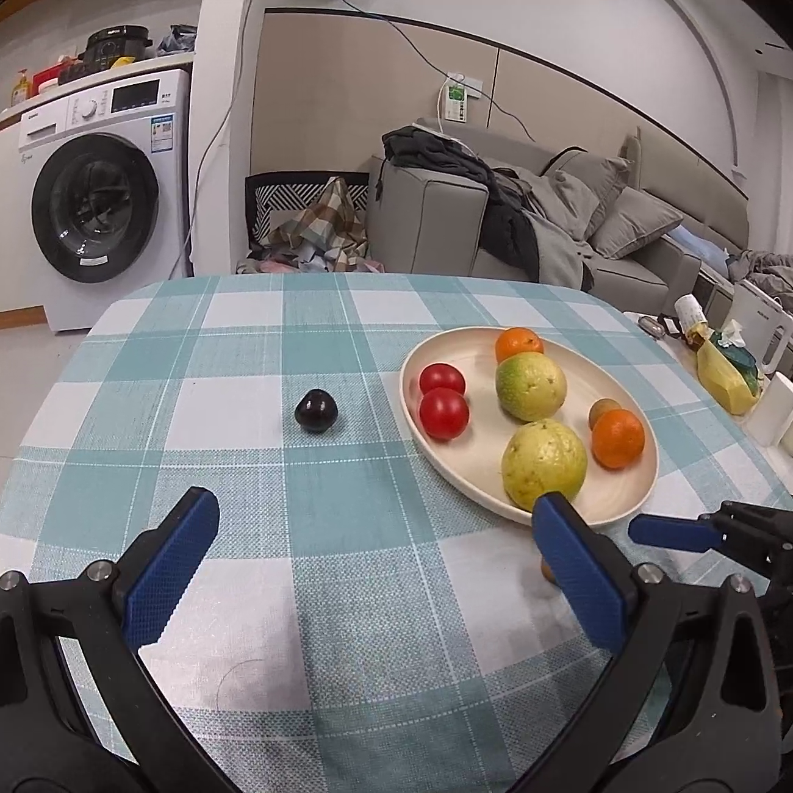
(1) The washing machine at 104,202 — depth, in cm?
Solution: Somewhere near 92.0 cm.
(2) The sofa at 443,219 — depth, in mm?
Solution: It's 1027 mm away.
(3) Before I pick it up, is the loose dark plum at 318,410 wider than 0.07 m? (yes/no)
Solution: no
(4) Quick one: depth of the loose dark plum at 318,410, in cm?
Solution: About 25.5 cm.
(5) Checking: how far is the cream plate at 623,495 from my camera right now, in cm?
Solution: I'd estimate 22.4 cm.
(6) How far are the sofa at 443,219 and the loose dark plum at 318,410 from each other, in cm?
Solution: 95.6 cm
